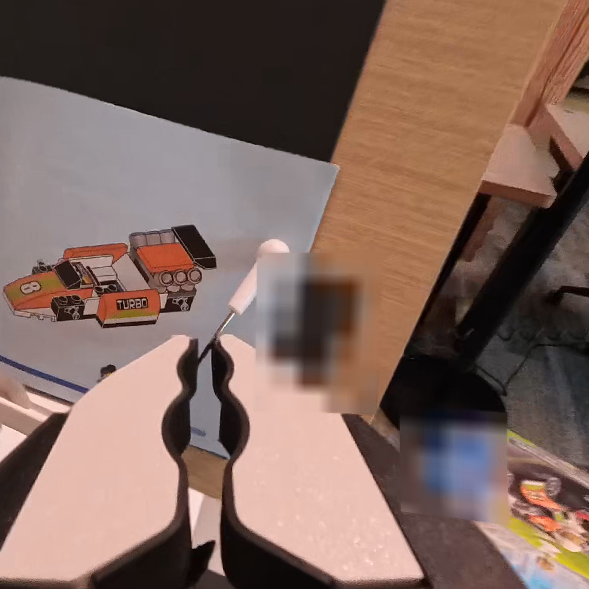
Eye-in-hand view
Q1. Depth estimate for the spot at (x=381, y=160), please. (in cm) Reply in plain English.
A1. The camera is separated from the spot at (x=381, y=160) by 14.5 cm.

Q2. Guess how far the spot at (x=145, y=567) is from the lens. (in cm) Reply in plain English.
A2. The distance from the camera to the spot at (x=145, y=567) is 5.8 cm.

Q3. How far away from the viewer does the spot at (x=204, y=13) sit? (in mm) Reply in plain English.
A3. The depth of the spot at (x=204, y=13) is 145 mm.

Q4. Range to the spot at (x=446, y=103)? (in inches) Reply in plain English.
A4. The z-distance from the camera to the spot at (x=446, y=103) is 5.6 in.

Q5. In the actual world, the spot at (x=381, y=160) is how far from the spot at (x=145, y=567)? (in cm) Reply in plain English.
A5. The direct distance between the spot at (x=381, y=160) and the spot at (x=145, y=567) works out to 12.5 cm.

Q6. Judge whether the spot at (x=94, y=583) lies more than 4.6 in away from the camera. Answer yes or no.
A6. No.

